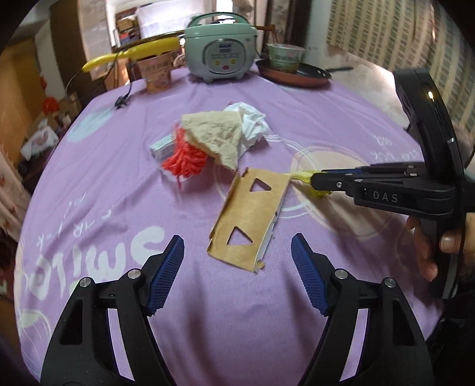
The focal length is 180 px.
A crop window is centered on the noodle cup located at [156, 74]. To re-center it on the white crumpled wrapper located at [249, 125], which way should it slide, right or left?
right
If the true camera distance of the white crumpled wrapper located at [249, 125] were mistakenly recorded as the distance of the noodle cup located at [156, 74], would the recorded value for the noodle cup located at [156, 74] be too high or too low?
too low
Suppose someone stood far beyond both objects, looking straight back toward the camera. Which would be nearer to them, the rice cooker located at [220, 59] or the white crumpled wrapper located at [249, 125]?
the rice cooker
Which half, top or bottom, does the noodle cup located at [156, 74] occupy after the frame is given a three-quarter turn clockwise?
bottom
